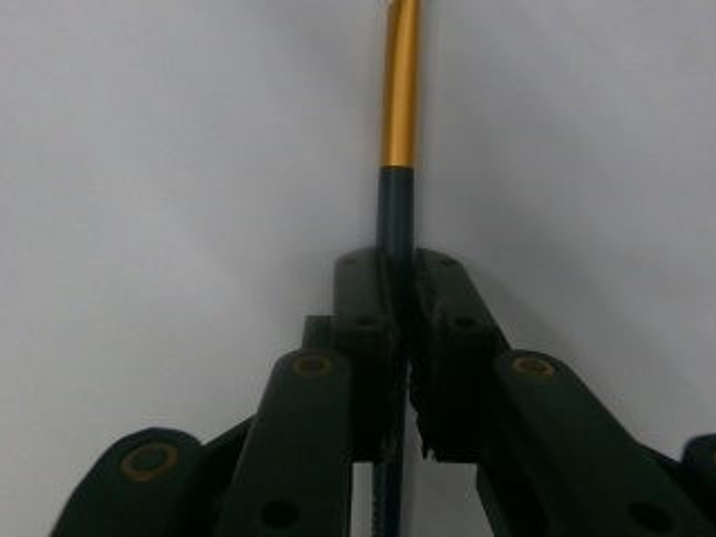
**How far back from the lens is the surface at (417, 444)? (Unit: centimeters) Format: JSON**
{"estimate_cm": 9.6}

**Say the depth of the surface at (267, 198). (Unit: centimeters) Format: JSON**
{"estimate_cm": 10.7}

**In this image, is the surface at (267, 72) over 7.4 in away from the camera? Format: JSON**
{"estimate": false}

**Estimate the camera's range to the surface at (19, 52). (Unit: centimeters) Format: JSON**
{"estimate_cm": 10.1}

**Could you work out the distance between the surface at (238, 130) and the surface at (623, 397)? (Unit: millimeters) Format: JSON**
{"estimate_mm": 108}

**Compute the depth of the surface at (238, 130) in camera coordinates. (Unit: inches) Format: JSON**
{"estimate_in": 4.2}

